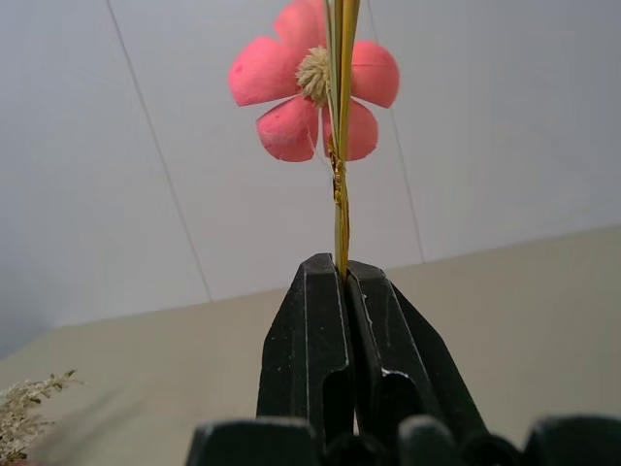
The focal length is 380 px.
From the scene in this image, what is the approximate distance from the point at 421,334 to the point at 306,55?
8.2 cm

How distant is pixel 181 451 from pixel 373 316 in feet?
1.188

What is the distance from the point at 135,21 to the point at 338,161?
0.693 meters

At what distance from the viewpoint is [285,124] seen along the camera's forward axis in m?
0.113

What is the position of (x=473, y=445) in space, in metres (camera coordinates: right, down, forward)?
(0.022, 0.028, 0.049)

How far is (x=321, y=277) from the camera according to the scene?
7.9 cm

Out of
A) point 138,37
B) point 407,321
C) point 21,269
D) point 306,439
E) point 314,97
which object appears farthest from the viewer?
point 21,269

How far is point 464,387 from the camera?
61mm

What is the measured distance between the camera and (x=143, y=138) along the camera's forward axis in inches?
27.19

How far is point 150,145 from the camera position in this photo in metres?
0.693

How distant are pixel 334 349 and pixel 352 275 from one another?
2.3 cm

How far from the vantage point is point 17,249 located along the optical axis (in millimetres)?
812

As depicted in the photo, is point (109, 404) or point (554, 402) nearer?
point (554, 402)

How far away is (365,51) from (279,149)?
0.132 feet

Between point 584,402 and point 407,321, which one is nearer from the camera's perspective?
point 407,321

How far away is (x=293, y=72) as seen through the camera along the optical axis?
4.25 inches

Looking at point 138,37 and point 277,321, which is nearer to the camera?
point 277,321

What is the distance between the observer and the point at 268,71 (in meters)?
0.106

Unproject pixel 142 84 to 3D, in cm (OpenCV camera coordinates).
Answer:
(-28.6, -25.5, 65.9)

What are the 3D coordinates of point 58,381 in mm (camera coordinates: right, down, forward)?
(-252, 152, 382)

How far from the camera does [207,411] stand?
0.399m

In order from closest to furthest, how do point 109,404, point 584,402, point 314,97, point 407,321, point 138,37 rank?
point 407,321
point 314,97
point 584,402
point 109,404
point 138,37

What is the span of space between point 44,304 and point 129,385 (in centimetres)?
49.1
